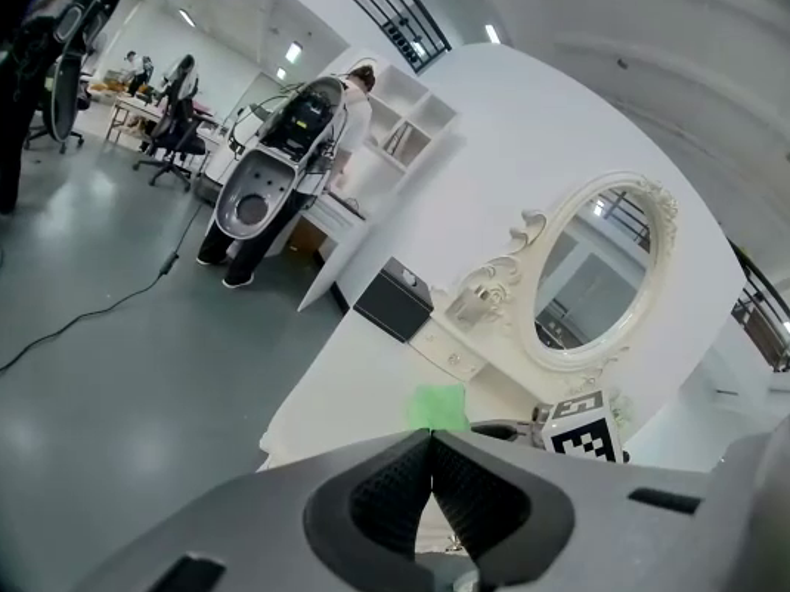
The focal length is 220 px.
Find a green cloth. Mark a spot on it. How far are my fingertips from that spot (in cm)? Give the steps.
Where the fingertips would meet: pixel (440, 423), depth ~ 11.0 cm
Green cloth: pixel (437, 409), depth ~ 26.5 cm
Forward = object depth - fingertip depth = 26.5 - 11.0 = 15.5 cm
Right of the fingertips ~ 0.7 cm
Down from the fingertips ~ 5.7 cm
Straight-line distance = sqrt(forward**2 + right**2 + down**2) = sqrt(15.5**2 + 0.7**2 + 5.7**2) = 16.5 cm
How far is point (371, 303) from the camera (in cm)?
40.2
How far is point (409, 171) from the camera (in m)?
1.495
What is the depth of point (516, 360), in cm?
62.5
